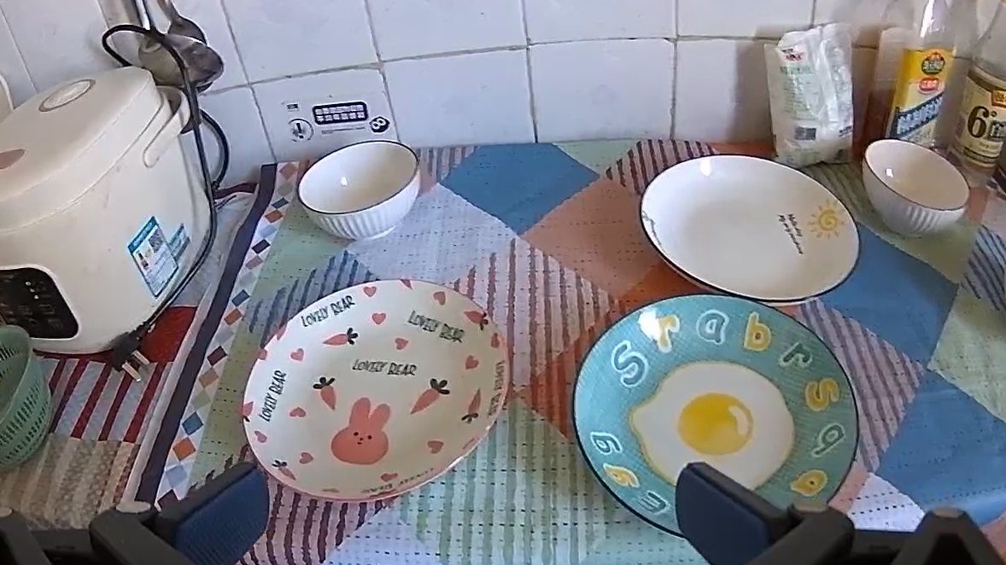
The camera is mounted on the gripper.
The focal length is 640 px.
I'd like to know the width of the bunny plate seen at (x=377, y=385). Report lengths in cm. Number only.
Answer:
19.9
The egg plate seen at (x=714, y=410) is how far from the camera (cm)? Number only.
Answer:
41.7
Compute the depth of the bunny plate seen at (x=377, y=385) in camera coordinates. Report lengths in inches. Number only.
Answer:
19.0
